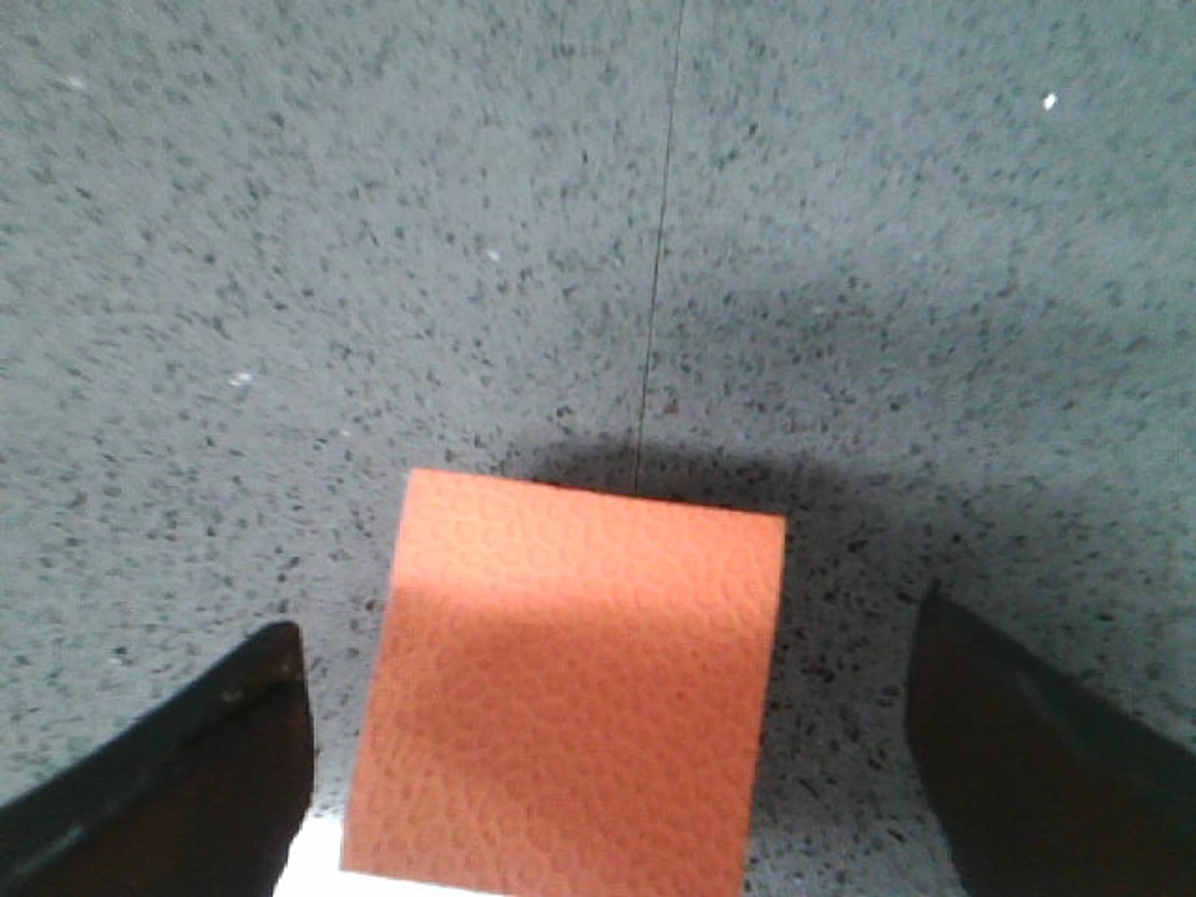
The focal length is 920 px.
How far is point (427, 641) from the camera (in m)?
0.143
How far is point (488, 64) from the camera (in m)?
0.237
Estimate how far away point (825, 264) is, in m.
0.220
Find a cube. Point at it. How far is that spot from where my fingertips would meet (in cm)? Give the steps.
Where the fingertips would meet: at (615, 679), depth ≈ 11.7 cm
Cube: at (570, 683), depth ≈ 14.0 cm
Ahead = object depth - fingertip depth = 14.0 - 11.7 = 2.3 cm
Right of the fingertips ≈ -0.6 cm
Down from the fingertips ≈ 0.7 cm
Straight-line distance = sqrt(ahead^2 + right^2 + down^2) = sqrt(2.3^2 + (-0.6)^2 + 0.7^2) = 2.5 cm
